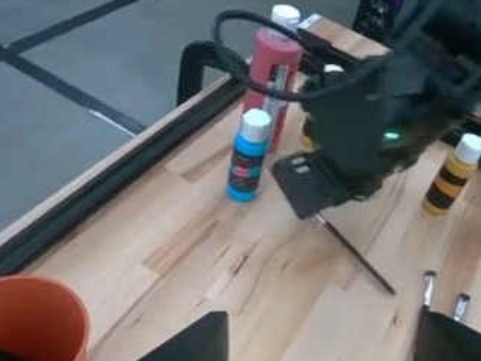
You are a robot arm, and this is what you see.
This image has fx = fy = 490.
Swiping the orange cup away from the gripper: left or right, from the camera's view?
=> left
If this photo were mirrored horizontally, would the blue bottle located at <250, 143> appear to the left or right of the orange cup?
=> left
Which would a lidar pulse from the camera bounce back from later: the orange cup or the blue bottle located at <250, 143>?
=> the blue bottle
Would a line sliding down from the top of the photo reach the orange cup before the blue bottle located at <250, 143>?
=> no
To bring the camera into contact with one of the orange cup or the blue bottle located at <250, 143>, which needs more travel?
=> the blue bottle
